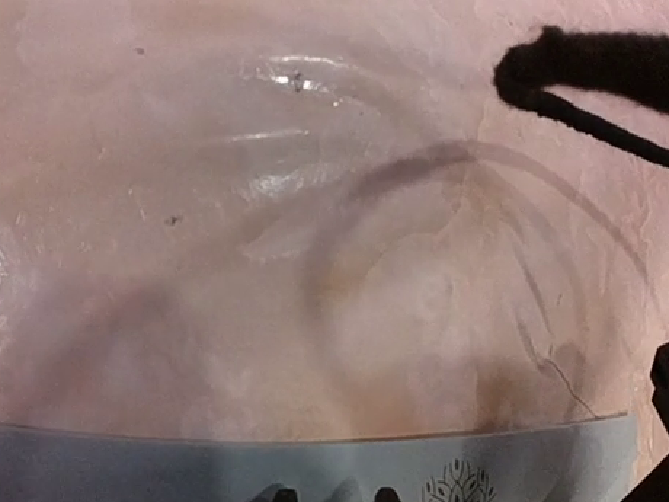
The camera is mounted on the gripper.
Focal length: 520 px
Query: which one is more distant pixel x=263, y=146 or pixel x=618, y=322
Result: Pixel x=618, y=322
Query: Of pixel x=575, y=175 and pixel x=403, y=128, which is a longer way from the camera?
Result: Pixel x=575, y=175
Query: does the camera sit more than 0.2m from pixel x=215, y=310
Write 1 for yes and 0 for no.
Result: 0
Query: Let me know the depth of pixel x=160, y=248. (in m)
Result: 0.093m
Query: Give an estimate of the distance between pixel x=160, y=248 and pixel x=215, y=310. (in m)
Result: 0.016m
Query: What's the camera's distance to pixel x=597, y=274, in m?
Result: 0.180m
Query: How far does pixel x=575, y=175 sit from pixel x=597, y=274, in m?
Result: 0.039m
